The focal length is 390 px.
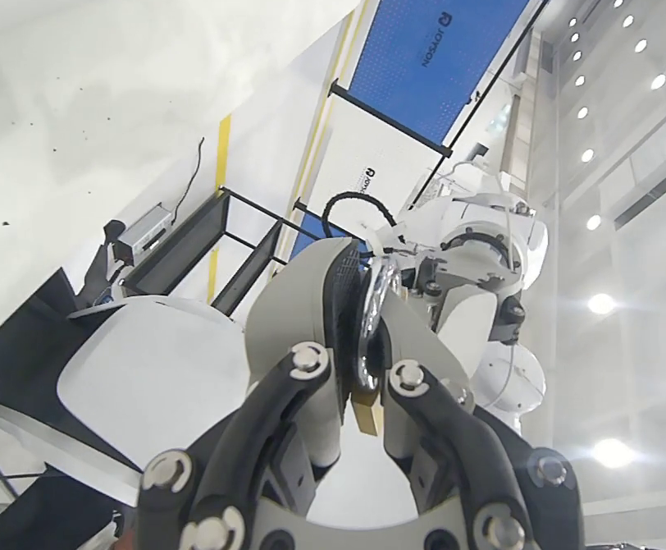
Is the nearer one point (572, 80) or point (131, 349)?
point (131, 349)

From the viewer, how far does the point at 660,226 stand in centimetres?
773.5

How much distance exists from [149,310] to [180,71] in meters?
0.316

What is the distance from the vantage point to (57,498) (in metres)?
1.020

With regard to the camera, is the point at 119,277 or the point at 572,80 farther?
the point at 572,80

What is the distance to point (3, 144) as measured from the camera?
183mm

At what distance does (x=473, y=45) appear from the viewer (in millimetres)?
2739

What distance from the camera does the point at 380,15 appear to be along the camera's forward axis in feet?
9.469

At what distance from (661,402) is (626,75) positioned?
802.2 cm

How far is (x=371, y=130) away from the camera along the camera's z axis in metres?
3.685

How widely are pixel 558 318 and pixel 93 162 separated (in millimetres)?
10378

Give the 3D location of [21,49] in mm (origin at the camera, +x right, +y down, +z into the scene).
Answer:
(-128, -92, 163)

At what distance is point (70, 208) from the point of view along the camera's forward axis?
0.255m

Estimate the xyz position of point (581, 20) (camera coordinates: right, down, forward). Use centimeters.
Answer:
(719.5, -743.6, 1049.1)

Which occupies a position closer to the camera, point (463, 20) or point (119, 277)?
point (119, 277)

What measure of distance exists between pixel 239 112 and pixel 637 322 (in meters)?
9.076

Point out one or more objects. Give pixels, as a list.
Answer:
- padlock [370, 417]

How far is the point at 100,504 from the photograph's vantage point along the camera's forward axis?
3.584ft
